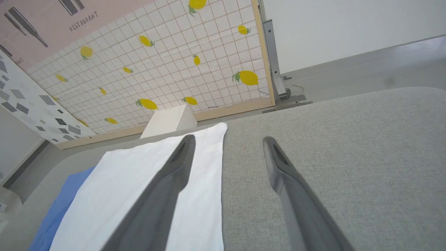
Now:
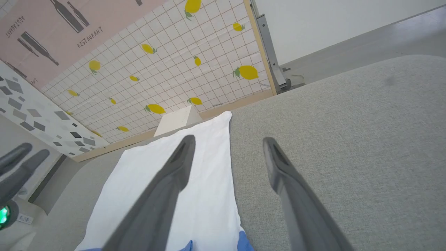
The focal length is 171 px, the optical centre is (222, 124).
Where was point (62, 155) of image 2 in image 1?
[45, 141]
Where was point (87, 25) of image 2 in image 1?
[81, 8]
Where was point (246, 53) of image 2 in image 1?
[248, 58]
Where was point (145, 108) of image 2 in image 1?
[137, 102]
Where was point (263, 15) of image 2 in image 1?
[270, 20]
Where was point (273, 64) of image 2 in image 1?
[274, 72]
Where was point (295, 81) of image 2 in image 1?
[295, 91]
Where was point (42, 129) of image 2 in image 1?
[25, 112]
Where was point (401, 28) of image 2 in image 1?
[406, 50]
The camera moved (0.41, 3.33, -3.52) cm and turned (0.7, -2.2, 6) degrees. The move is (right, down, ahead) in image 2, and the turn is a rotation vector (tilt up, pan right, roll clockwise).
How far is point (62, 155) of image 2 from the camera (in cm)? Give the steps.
Same point in image 1: (45, 141)
Lens distortion: too large to triangulate
Estimated depth ≈ 171.7 cm
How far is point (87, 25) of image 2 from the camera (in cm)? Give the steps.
Same point in image 1: (81, 8)
Lens distortion: too large to triangulate
Estimated depth ≈ 72.9 cm
